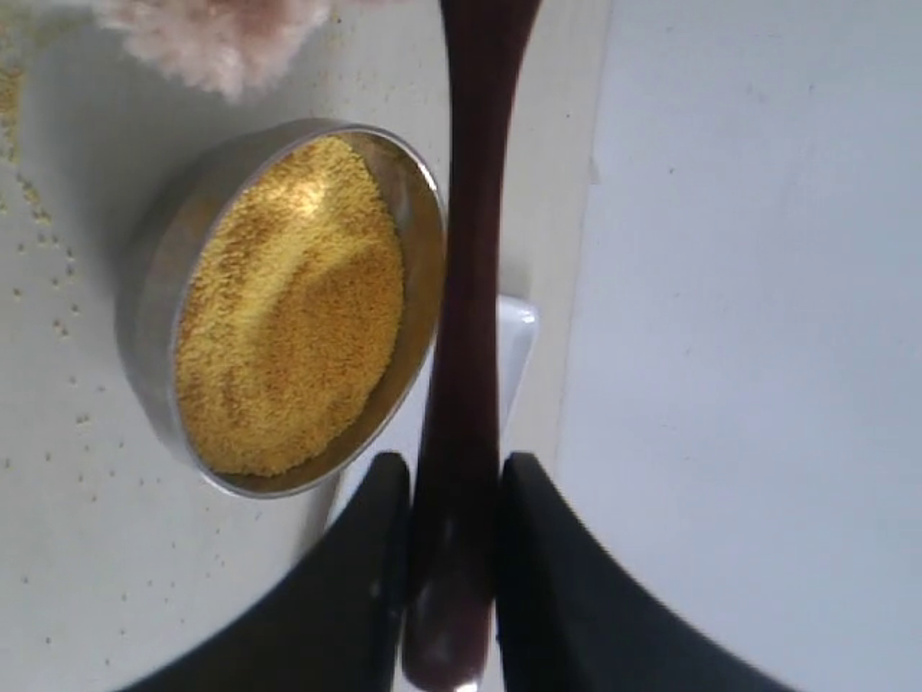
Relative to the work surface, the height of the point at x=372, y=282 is 0.043 m.
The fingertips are 0.178 m off the work surface.
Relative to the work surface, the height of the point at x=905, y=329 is 0.241 m.
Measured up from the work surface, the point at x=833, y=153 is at 0.170 m.
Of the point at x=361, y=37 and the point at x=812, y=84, the point at x=812, y=84 is higher.
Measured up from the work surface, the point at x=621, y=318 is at 0.047 m.
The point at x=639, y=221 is 0.049 m above the work surface.
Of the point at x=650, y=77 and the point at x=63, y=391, the point at x=650, y=77 is higher.
